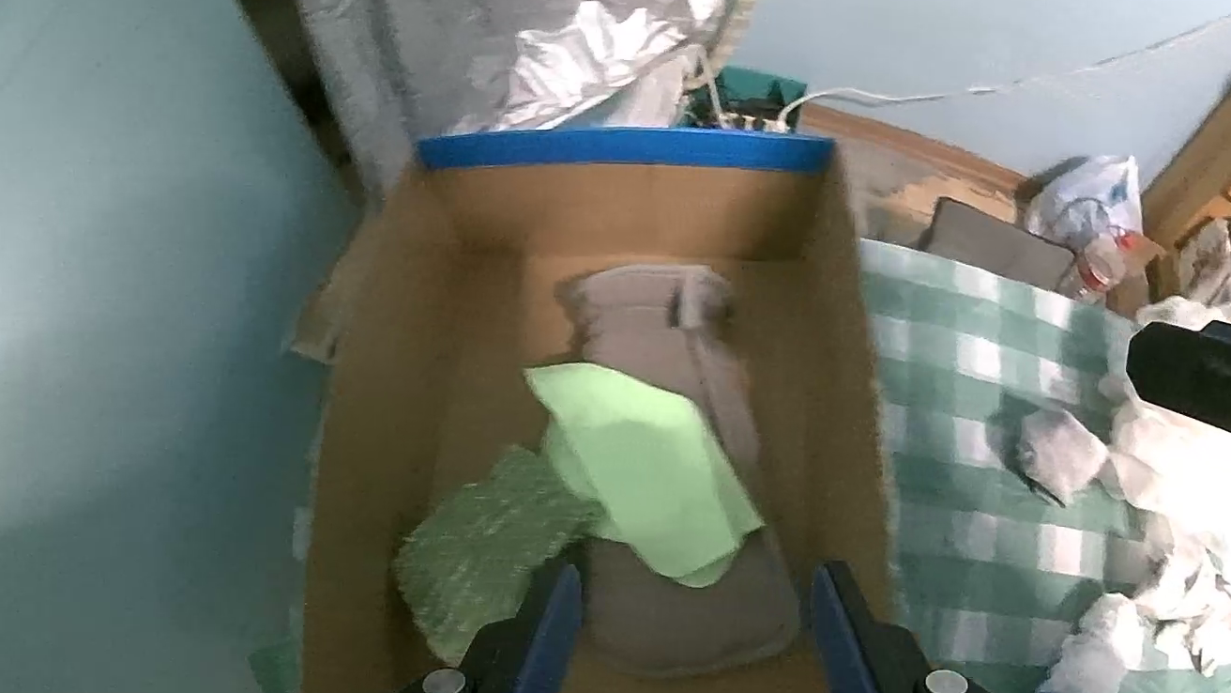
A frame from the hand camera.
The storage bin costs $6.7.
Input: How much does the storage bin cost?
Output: The storage bin costs $6.7.
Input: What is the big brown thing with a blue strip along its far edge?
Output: It is an open cardboard box.
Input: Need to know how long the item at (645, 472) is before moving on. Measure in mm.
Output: 125 mm
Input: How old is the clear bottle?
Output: Can't tell from the photo.
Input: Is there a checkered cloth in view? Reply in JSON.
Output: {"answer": "yes"}
